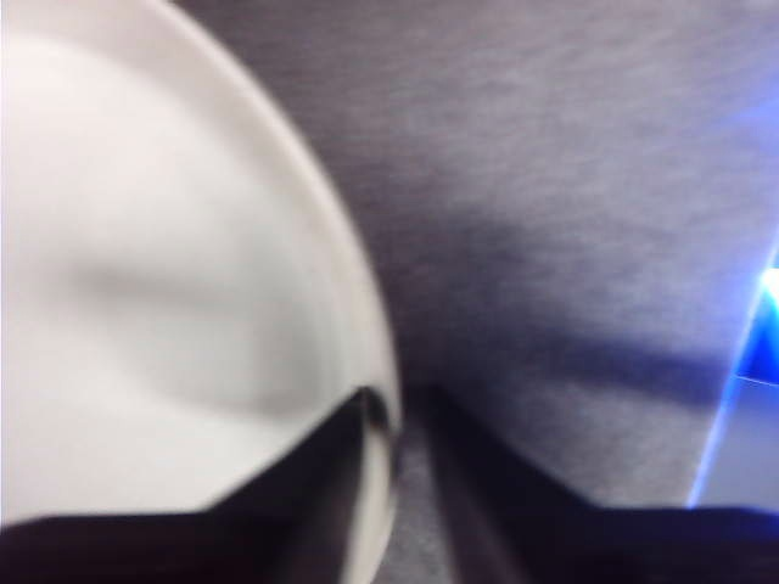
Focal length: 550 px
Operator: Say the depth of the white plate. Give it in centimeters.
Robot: 14.1 cm
